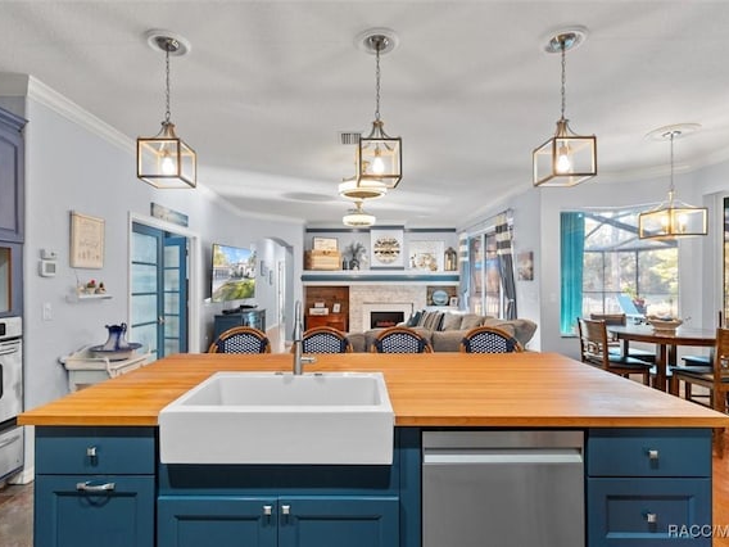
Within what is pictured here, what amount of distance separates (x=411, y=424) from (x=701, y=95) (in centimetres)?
323

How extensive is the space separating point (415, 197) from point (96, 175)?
443 cm

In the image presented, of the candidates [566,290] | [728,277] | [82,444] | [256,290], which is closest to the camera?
[82,444]

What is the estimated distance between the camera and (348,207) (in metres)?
7.73

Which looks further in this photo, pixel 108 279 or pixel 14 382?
pixel 108 279

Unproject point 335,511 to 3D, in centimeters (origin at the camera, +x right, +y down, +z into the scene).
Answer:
(-9, 73, 145)

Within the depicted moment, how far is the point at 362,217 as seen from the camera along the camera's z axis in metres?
6.41

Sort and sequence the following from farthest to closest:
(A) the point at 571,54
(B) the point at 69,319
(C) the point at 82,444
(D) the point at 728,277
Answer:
1. (D) the point at 728,277
2. (B) the point at 69,319
3. (A) the point at 571,54
4. (C) the point at 82,444

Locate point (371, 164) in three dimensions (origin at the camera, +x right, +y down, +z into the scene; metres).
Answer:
(0.04, -0.57, 2.46)

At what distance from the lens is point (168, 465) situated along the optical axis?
4.75ft

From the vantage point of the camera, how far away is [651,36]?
2.40 meters

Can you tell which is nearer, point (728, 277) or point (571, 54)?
point (571, 54)

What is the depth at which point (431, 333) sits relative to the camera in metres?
4.87

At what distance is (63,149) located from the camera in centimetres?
314

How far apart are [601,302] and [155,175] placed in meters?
5.90

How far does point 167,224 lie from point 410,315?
6.16 m

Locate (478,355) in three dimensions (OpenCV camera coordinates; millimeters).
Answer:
(646, 464, 2697)

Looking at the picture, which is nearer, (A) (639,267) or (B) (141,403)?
(B) (141,403)

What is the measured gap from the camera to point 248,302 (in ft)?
27.2

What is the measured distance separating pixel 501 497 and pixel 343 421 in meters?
0.55

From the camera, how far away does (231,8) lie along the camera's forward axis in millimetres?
2097

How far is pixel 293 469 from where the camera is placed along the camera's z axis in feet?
4.76

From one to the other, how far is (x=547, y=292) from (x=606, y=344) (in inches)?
64.2
